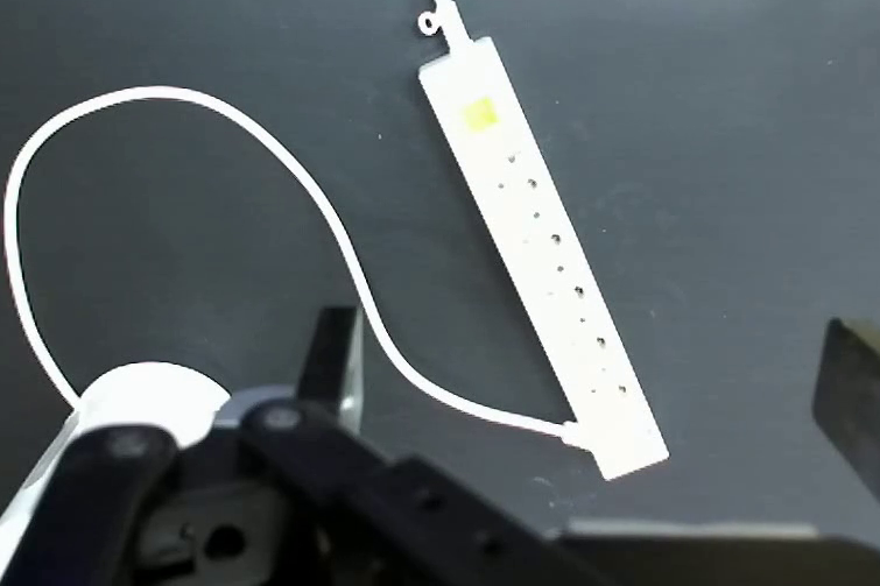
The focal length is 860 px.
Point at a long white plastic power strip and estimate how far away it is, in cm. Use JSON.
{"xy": [467, 84], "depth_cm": 53.2}
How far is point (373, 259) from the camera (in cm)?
60.5
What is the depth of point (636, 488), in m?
0.667
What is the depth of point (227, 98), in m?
0.568
